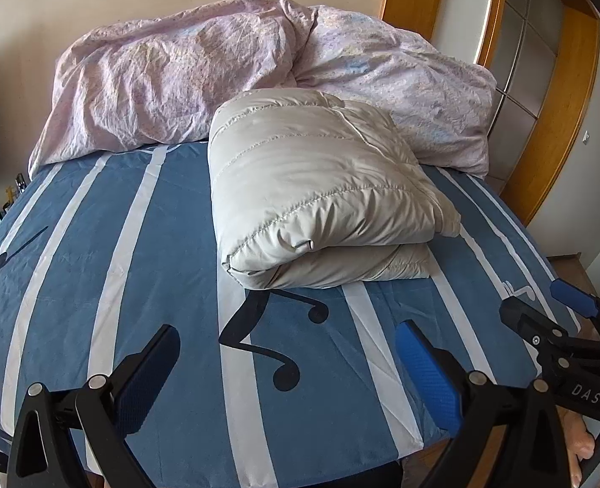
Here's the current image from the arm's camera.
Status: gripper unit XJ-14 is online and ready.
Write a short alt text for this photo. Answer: Two gripper jaws reach toward a cream padded item lying on a blue and white striped bed.
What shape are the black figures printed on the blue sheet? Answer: They are shaped like musical notes.
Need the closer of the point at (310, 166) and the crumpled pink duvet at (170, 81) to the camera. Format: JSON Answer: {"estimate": "point at (310, 166)"}
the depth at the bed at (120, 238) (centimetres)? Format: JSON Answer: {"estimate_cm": 27.1}
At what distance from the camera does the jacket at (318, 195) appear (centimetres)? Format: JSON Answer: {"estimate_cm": 19.6}
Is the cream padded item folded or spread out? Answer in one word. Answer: Folded
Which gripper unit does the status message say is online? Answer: The status message says gripper unit XJ-14 is online.
